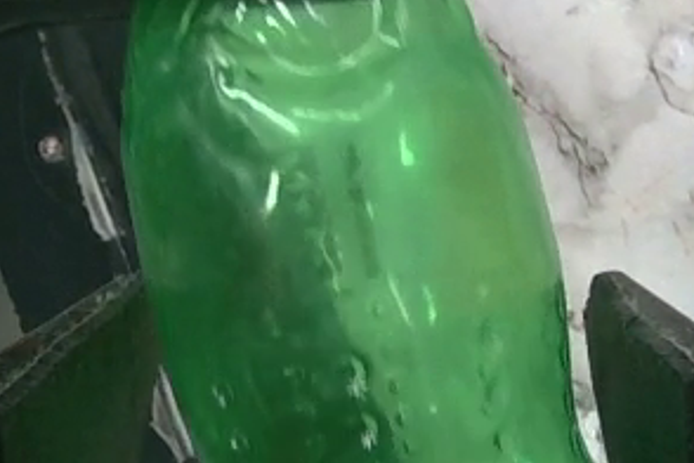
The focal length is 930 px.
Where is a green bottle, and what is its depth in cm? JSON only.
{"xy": [348, 246], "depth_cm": 10.9}
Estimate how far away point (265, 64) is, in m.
0.111
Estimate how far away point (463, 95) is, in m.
0.116
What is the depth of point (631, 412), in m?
0.122
